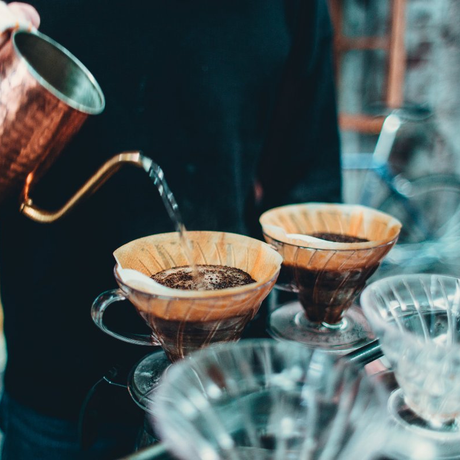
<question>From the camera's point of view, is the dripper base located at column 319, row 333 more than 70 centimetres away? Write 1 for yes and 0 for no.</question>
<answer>0</answer>
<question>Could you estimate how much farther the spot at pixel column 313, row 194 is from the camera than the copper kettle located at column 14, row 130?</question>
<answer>About 24.3 centimetres</answer>
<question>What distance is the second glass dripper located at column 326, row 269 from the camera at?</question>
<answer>About 50.4 centimetres</answer>
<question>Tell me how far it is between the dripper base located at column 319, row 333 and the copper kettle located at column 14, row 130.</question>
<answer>About 28.1 centimetres</answer>
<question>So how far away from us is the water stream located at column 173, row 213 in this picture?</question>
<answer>About 49.6 centimetres</answer>
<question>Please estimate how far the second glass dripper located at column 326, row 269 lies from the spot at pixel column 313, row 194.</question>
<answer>About 21.2 centimetres</answer>
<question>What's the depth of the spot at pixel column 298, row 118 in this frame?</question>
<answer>About 71.6 centimetres</answer>
